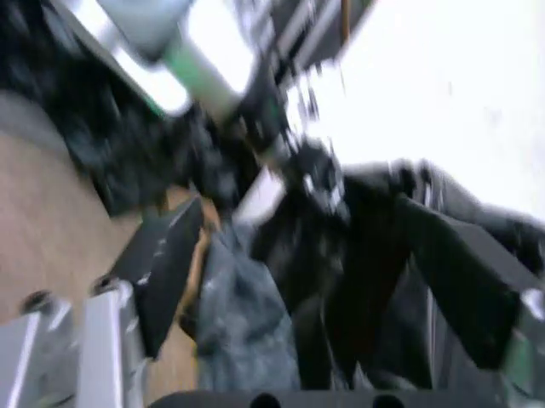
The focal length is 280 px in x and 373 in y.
The z-distance from the camera to pixel (456, 42) is 593 mm.
The z-distance from the camera to pixel (368, 49) is 765 mm.
The z-distance from the camera to pixel (387, 139) is 652 mm.
The z-distance from the camera to pixel (524, 198) is 446 mm.
The z-distance from the camera to pixel (502, 152) is 483 mm.
The z-distance from the camera to pixel (115, 114) is 718 mm.
The estimated depth of pixel (507, 98) from the camera is 499 mm.
